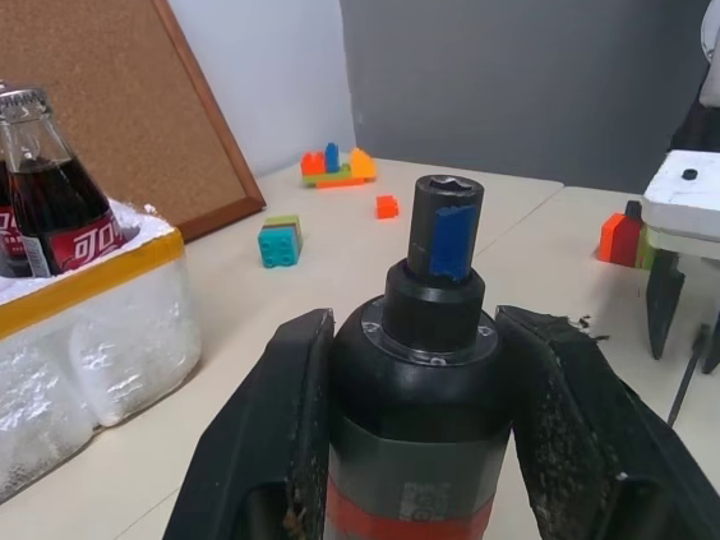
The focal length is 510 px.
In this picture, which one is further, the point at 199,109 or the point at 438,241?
the point at 199,109

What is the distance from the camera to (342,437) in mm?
85

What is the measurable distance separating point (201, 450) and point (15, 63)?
0.535 m

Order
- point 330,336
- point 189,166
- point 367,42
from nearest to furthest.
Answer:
point 330,336 < point 189,166 < point 367,42

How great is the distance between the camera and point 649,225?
212 millimetres

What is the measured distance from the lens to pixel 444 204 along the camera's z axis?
0.244 feet

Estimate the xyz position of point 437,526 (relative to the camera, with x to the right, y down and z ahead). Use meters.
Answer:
(0.014, 0.045, 0.086)

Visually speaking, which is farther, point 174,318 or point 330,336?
point 174,318

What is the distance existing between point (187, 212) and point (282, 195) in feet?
0.465

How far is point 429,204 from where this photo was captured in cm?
7.5

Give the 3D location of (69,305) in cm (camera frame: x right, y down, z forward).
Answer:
(-14.5, 1.8, 25.4)

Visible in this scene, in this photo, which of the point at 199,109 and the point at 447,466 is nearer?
the point at 447,466

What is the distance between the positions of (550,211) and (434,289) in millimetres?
474

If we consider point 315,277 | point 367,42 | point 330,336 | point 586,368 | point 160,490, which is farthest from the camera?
point 367,42

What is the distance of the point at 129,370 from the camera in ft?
0.947

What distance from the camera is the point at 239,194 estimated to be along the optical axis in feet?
1.949

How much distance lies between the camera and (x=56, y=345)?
0.838 ft

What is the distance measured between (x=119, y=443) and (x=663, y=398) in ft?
0.991

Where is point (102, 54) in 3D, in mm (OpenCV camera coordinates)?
(-260, -219, 514)

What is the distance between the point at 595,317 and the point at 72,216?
1.066ft

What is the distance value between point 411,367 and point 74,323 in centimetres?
23.8

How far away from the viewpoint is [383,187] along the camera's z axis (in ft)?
2.107

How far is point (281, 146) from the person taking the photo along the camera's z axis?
2.580ft
